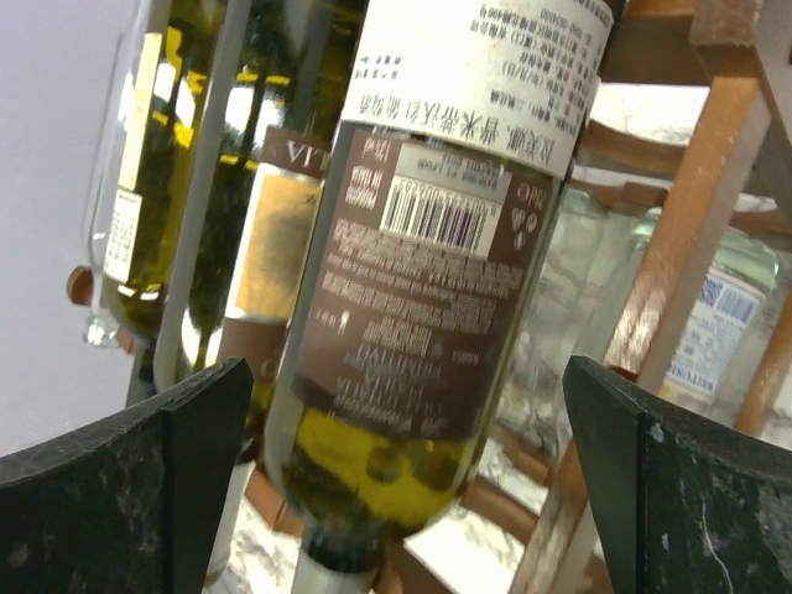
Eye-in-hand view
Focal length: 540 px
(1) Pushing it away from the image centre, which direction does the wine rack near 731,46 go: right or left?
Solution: right
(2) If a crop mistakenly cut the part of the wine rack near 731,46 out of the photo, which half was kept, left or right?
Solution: left
